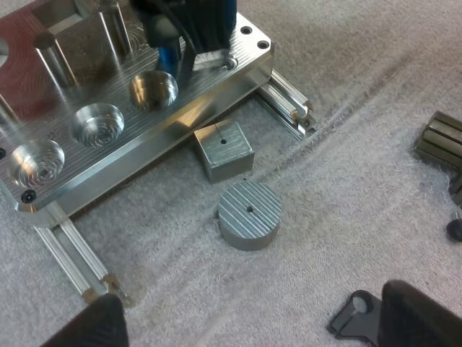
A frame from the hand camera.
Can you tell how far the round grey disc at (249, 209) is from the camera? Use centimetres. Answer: I'd say 34 centimetres.
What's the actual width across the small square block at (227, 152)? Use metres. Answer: Roughly 0.04 metres.
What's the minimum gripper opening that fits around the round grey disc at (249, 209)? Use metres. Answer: The round grey disc at (249, 209): about 0.05 metres.
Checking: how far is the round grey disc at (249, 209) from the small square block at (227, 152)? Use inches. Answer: ~2 inches
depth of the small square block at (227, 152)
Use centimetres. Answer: Maybe 36 centimetres.
